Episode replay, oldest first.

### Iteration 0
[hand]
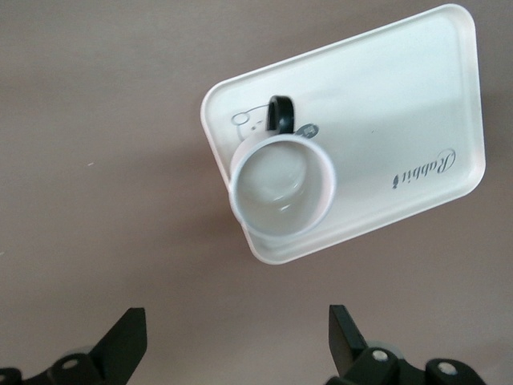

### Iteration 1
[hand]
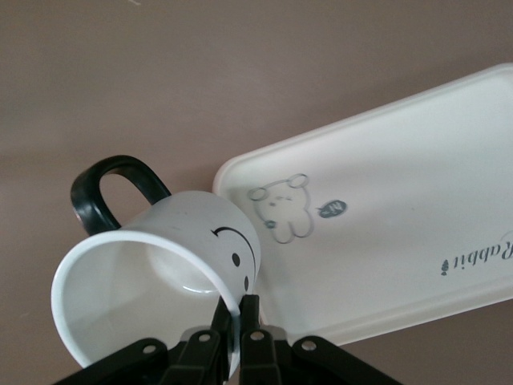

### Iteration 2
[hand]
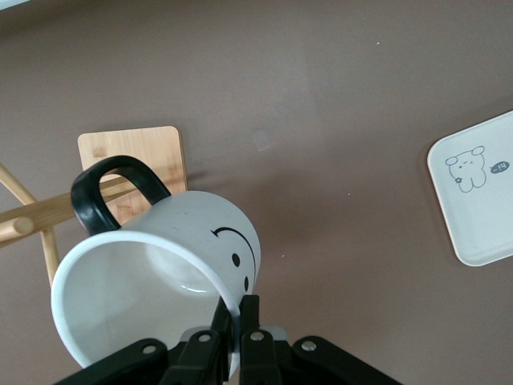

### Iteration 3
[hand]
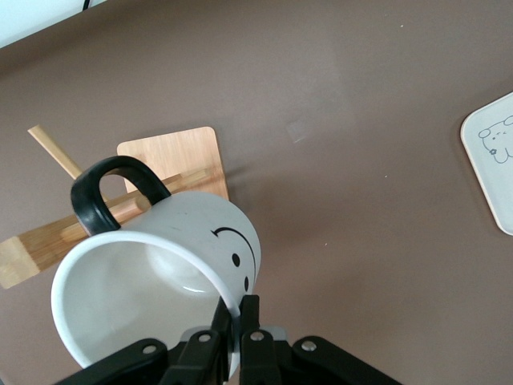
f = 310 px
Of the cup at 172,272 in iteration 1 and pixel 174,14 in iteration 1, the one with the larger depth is pixel 174,14 in iteration 1.
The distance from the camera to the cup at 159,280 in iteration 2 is 21.5 cm.
